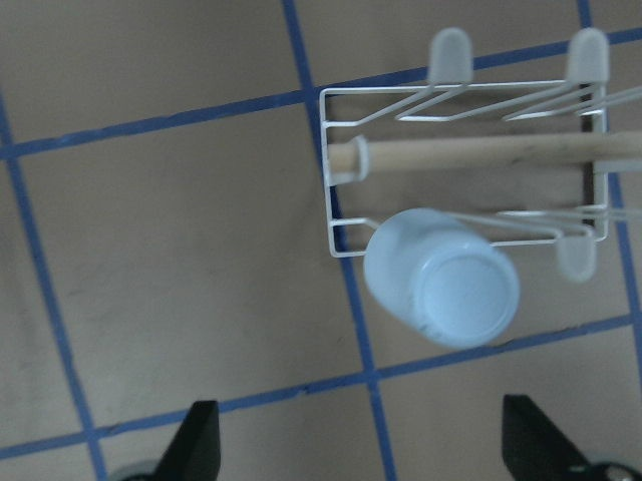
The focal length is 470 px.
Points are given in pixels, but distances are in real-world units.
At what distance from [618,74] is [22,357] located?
54.3cm

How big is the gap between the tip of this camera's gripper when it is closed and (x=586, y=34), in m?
0.203

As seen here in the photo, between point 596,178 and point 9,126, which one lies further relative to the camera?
point 596,178

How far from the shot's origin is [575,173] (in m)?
0.392

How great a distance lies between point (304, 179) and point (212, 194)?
75mm

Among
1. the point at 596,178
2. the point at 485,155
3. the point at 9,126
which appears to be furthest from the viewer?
the point at 596,178

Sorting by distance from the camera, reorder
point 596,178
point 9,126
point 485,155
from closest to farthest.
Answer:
point 485,155
point 9,126
point 596,178

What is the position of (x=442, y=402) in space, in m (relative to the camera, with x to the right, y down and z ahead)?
(0.103, 0.139, 0.401)

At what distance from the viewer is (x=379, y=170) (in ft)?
0.685

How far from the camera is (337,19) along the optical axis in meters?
0.370

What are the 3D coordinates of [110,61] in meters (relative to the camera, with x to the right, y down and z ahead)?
(-0.165, -0.139, 0.362)

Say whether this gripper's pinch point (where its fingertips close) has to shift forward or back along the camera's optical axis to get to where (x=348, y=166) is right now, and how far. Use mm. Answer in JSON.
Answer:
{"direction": "forward", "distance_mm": 46}

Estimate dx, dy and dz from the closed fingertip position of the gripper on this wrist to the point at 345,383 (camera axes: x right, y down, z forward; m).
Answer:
(0.007, 0.063, 0.234)

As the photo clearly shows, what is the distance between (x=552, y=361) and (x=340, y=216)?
8.81 inches

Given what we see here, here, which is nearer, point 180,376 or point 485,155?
point 485,155

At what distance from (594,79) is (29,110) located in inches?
15.16

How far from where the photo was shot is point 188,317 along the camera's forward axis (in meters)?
0.382

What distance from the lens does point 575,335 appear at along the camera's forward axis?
404 millimetres

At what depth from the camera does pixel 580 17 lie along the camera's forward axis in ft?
1.252

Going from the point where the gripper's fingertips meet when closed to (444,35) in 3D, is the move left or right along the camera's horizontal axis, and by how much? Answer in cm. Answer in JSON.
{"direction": "right", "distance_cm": 4.5}

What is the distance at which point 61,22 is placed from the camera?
1.172 feet

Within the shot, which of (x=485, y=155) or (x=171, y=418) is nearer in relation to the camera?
(x=485, y=155)

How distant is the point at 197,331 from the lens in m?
0.383

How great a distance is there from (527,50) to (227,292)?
31.5 cm

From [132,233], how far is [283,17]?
0.686 feet

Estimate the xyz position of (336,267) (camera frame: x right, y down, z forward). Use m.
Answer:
(0.011, 0.022, 0.386)

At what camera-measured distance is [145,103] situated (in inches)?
14.41
